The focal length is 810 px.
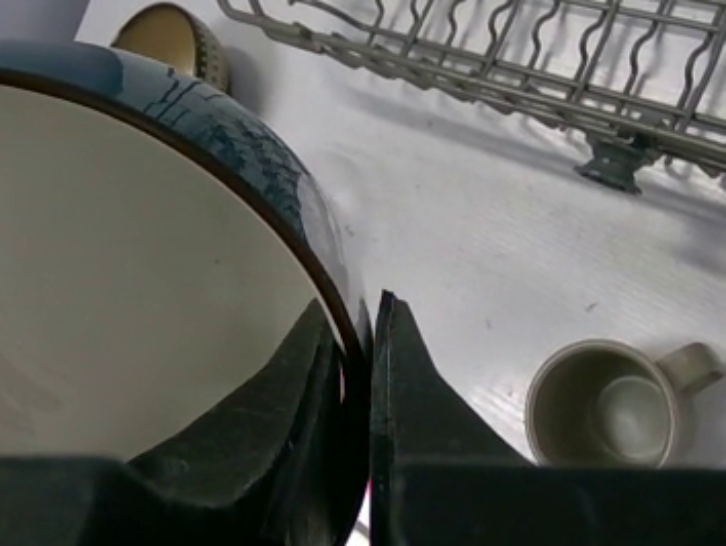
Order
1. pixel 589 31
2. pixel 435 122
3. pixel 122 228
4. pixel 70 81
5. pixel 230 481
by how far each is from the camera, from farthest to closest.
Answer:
pixel 435 122
pixel 589 31
pixel 122 228
pixel 70 81
pixel 230 481

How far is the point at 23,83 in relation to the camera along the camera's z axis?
104mm

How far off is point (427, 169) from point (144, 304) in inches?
13.46

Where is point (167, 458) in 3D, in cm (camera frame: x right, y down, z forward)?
(-1.9, 1.8, 7.9)

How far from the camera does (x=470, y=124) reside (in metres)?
0.460

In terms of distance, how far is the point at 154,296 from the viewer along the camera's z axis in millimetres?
147

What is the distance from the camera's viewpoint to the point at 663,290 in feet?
1.253

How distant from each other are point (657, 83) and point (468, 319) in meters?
0.158

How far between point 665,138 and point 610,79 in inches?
4.72

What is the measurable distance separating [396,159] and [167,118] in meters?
0.386

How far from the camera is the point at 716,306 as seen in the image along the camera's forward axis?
36.6 cm

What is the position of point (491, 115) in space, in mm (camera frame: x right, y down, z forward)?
(73, -89, 452)

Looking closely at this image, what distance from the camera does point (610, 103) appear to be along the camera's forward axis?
408mm

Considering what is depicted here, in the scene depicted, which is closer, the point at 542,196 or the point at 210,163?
the point at 210,163

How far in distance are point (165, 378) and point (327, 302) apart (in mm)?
52

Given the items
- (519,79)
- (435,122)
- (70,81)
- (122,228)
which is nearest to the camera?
(70,81)

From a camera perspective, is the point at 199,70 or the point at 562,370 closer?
the point at 562,370

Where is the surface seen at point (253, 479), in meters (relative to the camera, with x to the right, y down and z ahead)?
(-0.009, 0.018, 0.071)

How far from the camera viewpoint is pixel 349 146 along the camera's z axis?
1.684ft

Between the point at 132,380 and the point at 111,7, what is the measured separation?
627mm

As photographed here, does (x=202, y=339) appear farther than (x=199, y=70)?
No

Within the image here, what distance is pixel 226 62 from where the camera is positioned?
0.565m

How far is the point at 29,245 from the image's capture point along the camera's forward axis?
5.53 inches
